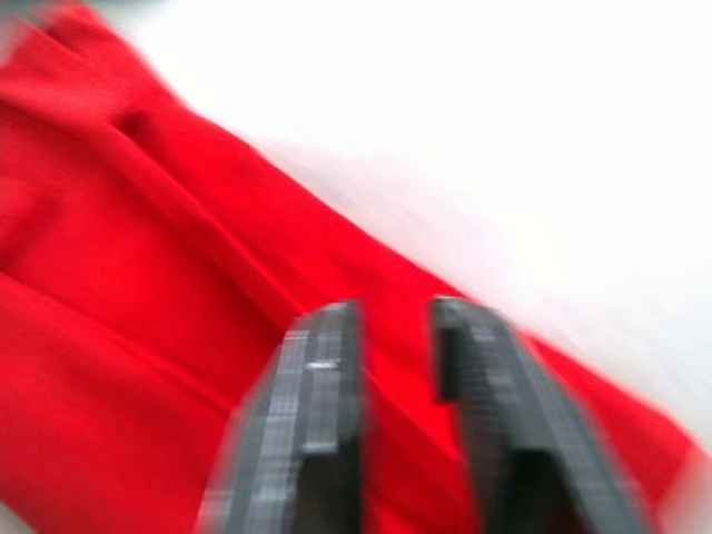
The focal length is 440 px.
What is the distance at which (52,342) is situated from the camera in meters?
0.16

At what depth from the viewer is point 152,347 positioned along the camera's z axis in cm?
16.2

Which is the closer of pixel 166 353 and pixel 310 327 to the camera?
pixel 310 327

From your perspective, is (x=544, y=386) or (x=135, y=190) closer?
(x=544, y=386)

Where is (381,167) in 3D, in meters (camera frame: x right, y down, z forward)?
(0.013, -0.051, 0.227)

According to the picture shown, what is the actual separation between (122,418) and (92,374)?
2.2cm

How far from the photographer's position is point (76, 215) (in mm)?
202

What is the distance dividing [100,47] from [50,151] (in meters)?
0.09

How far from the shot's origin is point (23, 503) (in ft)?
0.45

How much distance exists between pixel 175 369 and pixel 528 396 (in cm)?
12.7

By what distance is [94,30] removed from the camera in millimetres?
272

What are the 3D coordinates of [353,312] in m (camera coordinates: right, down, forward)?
(-0.001, 0.009, 0.082)

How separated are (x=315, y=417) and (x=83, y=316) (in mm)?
150

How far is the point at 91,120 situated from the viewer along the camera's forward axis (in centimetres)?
22.0

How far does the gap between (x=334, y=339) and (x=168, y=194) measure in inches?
5.96

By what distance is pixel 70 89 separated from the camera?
0.24 meters

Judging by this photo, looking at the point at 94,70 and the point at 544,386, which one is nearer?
the point at 544,386

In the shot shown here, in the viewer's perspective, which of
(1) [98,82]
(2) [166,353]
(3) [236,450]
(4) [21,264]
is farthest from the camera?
(1) [98,82]

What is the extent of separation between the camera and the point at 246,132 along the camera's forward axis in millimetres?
246

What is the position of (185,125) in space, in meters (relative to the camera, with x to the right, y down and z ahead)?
(-0.093, -0.077, 0.237)

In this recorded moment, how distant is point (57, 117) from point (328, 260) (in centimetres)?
17.0

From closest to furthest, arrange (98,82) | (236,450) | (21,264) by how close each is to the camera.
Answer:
1. (236,450)
2. (21,264)
3. (98,82)

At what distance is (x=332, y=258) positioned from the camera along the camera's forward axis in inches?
6.98
